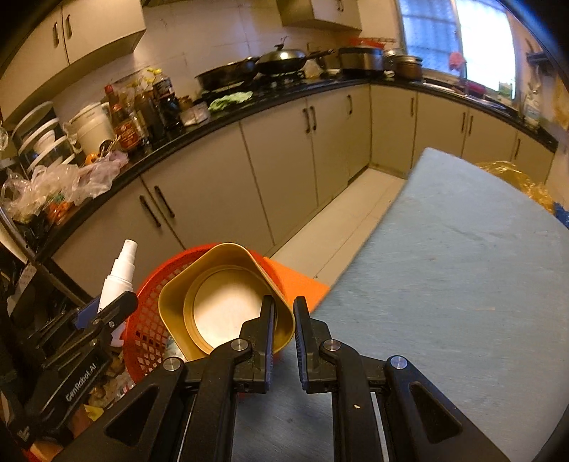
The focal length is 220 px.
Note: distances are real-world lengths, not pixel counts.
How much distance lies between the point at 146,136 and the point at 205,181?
0.274 m

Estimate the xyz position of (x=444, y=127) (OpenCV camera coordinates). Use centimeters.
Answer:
(107.1, -77.2, 95.8)

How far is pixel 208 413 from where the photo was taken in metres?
0.044

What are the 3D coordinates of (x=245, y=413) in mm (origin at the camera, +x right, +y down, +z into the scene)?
(-29, 140, 140)

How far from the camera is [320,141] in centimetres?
105.4

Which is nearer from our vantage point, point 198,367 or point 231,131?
point 198,367

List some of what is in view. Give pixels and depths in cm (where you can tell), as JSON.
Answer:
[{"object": "gold container", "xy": [221, 302]}, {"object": "blue bench", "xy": [462, 270], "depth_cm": 18.7}]

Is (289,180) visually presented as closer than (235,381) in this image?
No

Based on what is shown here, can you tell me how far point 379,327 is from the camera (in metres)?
0.173

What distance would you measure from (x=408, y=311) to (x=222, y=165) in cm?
72.6

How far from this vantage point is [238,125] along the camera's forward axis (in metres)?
0.685

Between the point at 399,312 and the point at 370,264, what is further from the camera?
the point at 370,264

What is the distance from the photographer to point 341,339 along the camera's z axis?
0.173 m

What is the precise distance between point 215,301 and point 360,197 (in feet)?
4.833

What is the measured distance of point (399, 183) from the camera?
4.799 ft

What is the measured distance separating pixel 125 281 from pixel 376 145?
1787 mm

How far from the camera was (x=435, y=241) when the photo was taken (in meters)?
0.222

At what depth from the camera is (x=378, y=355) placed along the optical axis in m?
0.156
